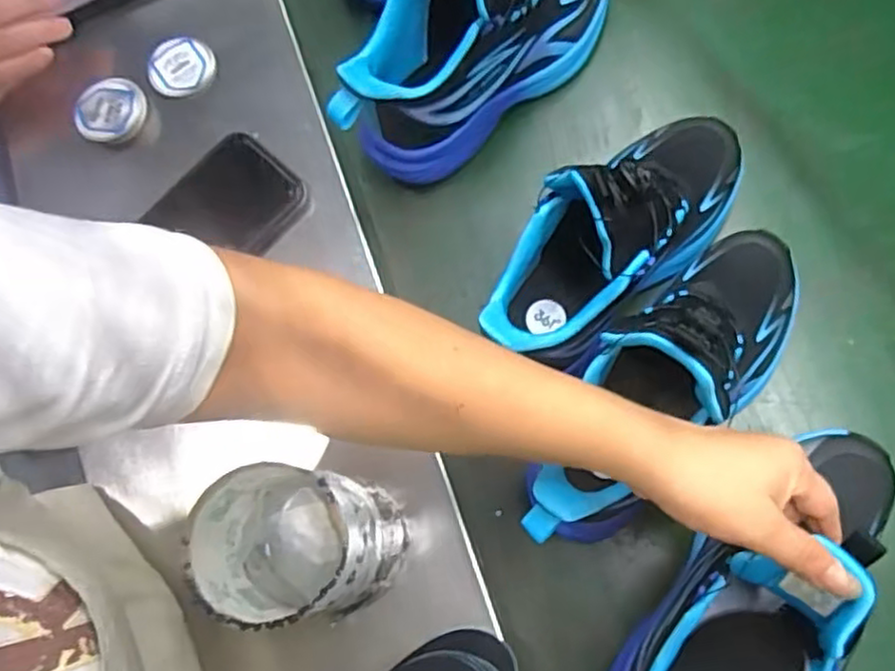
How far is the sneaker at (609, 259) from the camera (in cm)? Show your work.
Edge pixels: (483, 334), (729, 127)
Actual size across the line of sight ≈ 20.0 cm
Size in the image = √((729 − 483)² + (334 − 127)²) = 322 px
Focal length ≈ 700 px
Distance = focal length × actual size / size in the image = 700 × 20.0 / 322 = 43.5 cm
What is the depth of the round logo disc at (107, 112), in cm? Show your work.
Edge pixels: (73, 112), (150, 112)
Actual size across the line of sight ≈ 5.8 cm
Size in the image = 150 − 73 = 77 px
Distance = focal length × actual size / size in the image = 700 × 5.8 / 77 = 52.7 cm
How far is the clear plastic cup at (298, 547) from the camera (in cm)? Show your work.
Edge pixels: (184, 543), (410, 543)
Actual size across the line of sight ≈ 12.8 cm
Size in the image = 410 − 184 = 226 px
Distance = focal length × actual size / size in the image = 700 × 12.8 / 226 = 39.6 cm
